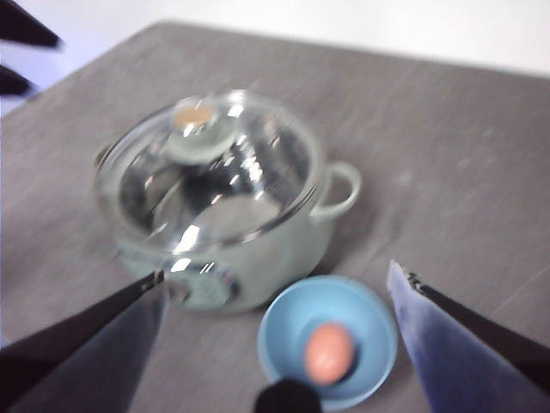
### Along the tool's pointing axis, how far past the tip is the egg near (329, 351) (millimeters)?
169

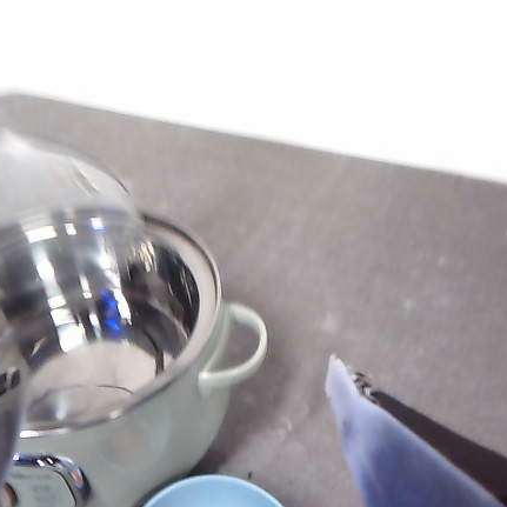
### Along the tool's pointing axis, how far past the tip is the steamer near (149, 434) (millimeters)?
171

